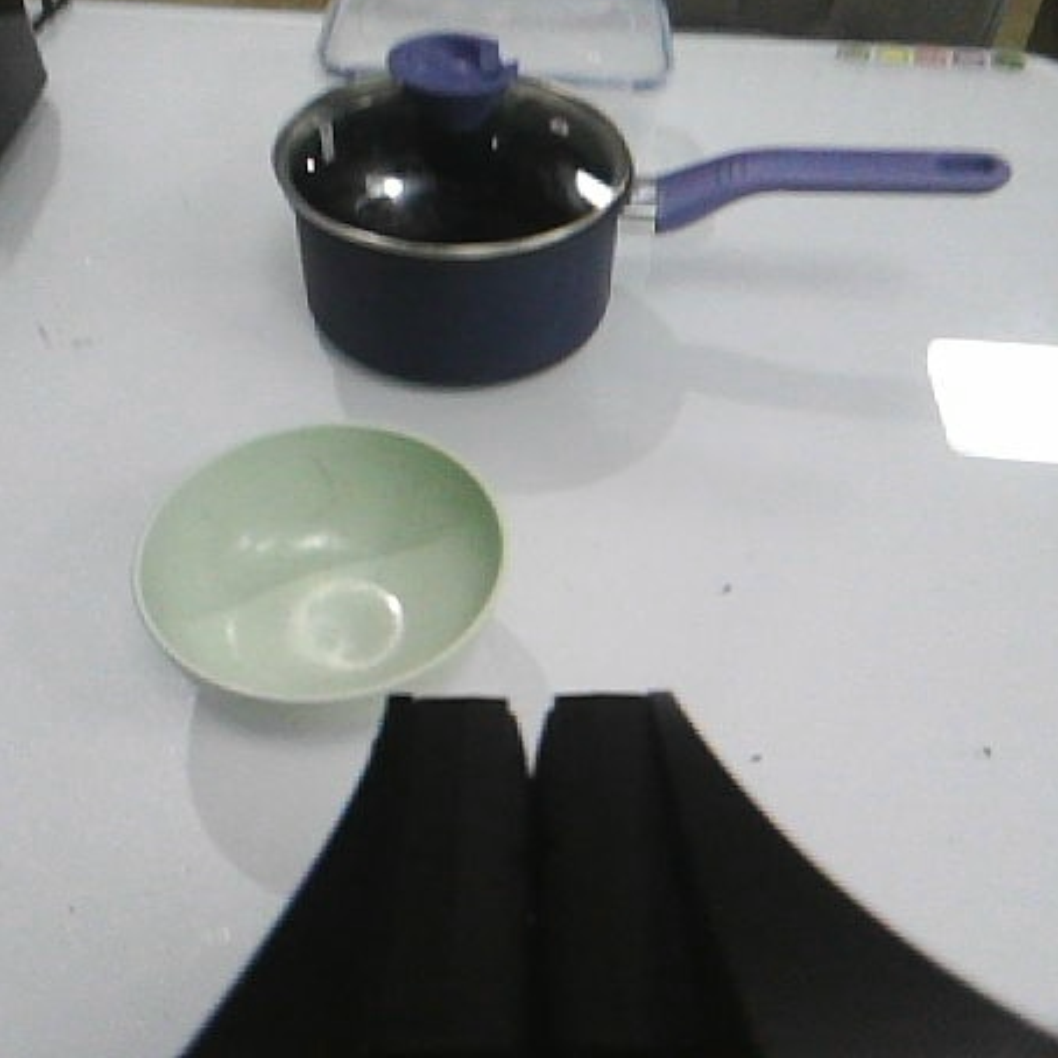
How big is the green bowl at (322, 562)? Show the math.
Actual size ≈ 13.5 cm
Opposite edges: (136, 563), (502, 563)
Size in the image = 502 - 136 = 366 px
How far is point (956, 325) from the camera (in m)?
0.625
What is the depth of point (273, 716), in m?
0.421
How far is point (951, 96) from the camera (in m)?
0.813
